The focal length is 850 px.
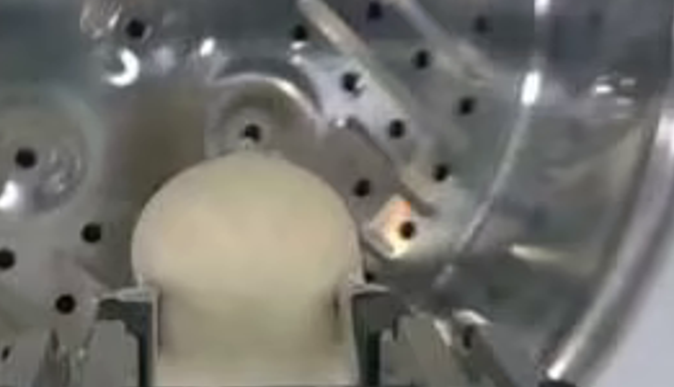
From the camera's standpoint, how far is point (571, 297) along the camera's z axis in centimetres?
27.7

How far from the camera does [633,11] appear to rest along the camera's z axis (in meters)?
0.256

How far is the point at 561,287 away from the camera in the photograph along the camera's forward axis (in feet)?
0.907

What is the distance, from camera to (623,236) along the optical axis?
26.0cm

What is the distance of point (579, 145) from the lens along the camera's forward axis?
10.75 inches

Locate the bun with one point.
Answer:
(251, 269)

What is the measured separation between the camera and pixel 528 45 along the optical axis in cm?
28.0
